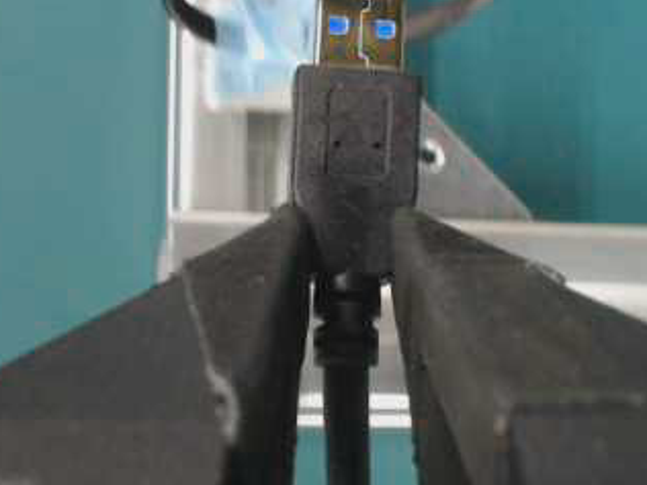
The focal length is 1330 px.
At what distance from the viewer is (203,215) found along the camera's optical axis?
0.208 meters

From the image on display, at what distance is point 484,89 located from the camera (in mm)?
256

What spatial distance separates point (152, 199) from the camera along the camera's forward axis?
238 mm

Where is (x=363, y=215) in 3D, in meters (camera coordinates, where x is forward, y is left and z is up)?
(0.160, -0.005, 0.003)

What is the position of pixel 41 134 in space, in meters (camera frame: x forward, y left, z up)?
(0.238, 0.050, 0.019)

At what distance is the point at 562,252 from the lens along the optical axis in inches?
8.59

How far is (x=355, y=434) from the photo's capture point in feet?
0.532

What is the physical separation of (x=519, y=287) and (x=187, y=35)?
114 millimetres

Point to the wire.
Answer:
(355, 140)

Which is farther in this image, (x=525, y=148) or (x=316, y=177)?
(x=525, y=148)

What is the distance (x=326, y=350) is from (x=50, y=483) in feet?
0.295

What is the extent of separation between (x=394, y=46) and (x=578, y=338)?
76 mm

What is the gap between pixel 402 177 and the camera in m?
0.161

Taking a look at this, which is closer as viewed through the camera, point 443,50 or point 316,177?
point 316,177

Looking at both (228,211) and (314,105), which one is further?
(228,211)

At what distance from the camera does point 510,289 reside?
112mm

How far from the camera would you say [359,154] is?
0.161 meters
